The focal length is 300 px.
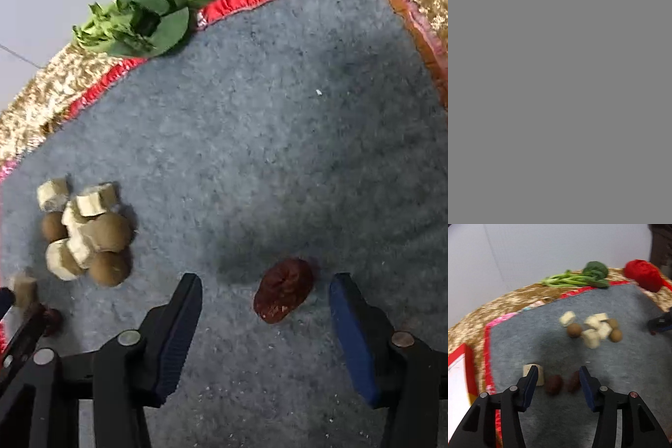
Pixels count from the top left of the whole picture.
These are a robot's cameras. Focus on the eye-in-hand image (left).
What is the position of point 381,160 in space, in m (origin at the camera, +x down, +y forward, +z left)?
(-0.026, 0.110, -0.064)

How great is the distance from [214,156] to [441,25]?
0.452 ft

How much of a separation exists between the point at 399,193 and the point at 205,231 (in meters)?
0.092

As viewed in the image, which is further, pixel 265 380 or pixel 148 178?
pixel 148 178

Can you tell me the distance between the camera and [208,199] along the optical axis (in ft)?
0.496

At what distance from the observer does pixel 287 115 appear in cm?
13.2

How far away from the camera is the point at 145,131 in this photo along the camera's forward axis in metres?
0.173

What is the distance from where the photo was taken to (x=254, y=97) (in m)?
0.139

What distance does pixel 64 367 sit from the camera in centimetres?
7.3

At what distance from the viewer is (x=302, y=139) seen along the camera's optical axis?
0.128 m

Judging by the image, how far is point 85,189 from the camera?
186 mm

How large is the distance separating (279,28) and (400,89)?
70 mm

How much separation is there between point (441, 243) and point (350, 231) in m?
0.038

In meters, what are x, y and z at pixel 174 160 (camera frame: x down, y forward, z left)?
(-0.034, 0.163, 0.028)

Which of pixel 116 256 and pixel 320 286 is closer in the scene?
pixel 320 286

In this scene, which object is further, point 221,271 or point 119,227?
point 119,227

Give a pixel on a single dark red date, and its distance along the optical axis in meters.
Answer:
(284, 289), 0.117 meters

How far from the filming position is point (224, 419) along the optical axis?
132 mm
